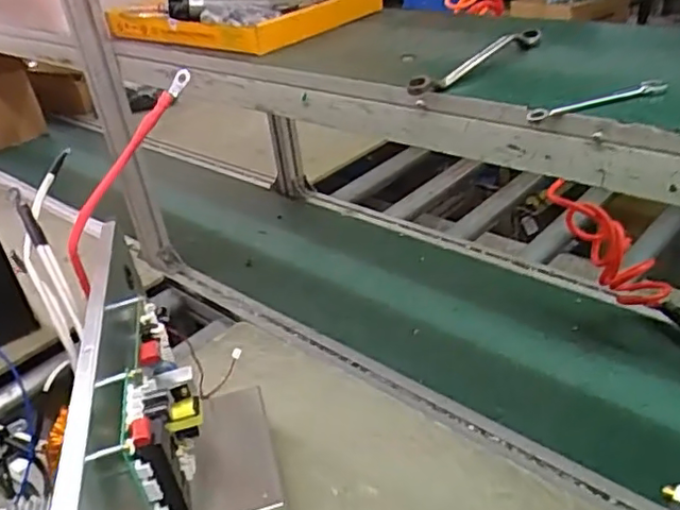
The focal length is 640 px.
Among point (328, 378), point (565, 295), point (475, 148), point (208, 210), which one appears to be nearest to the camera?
point (475, 148)

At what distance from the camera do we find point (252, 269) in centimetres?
115.7

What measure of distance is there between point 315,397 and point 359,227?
48.7 centimetres

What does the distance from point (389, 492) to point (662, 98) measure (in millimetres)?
484

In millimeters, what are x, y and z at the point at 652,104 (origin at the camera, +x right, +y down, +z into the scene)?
(271, -130, 559)

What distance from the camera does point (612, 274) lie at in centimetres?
90.1

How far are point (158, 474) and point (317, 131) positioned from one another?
103.7 cm

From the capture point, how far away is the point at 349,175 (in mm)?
1520

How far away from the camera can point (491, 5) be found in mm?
1149

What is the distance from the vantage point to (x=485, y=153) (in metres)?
0.615

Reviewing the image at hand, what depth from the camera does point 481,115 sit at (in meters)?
0.603

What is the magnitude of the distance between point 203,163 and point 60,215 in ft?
1.216

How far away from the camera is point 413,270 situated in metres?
1.115

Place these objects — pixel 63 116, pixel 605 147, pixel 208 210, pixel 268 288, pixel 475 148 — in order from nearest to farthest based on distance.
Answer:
pixel 605 147 → pixel 475 148 → pixel 268 288 → pixel 208 210 → pixel 63 116

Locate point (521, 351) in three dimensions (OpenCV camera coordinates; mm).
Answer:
(255, 135, 908)

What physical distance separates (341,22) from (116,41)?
34.1 centimetres

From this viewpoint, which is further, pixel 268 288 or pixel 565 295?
pixel 268 288

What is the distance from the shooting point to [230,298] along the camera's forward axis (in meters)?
1.084

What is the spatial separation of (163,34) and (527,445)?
729 mm

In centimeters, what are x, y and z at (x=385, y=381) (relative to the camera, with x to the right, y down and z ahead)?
(6.2, 17.3, 88.0)

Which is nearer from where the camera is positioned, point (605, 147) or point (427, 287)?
point (605, 147)

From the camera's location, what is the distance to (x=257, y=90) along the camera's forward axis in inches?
31.81
